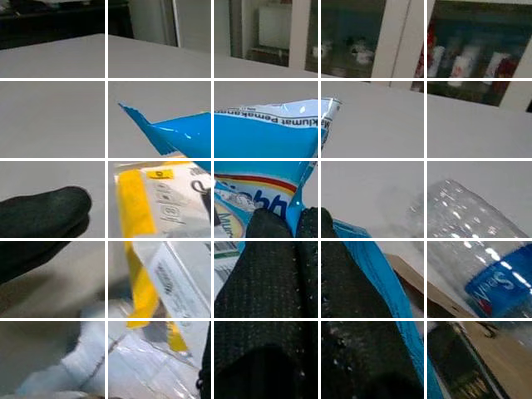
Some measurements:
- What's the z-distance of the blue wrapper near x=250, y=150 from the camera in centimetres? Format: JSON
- {"estimate_cm": 9.7}
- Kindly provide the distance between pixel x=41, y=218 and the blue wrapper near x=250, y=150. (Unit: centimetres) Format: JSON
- {"estimate_cm": 11.6}
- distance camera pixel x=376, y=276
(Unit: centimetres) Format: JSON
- {"estimate_cm": 12.2}
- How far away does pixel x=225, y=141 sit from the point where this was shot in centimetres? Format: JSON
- {"estimate_cm": 9.7}
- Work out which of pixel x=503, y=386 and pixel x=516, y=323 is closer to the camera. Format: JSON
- {"estimate": "pixel x=503, y=386"}
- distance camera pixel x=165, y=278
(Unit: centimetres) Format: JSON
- {"estimate_cm": 15.5}
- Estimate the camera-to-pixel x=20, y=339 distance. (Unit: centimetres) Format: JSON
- {"estimate_cm": 18.6}
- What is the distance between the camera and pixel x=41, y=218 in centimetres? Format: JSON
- {"estimate_cm": 15.3}
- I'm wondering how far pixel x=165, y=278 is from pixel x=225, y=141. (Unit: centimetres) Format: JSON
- {"estimate_cm": 8.6}
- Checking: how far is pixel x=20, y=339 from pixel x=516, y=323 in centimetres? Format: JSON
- {"estimate_cm": 27.3}
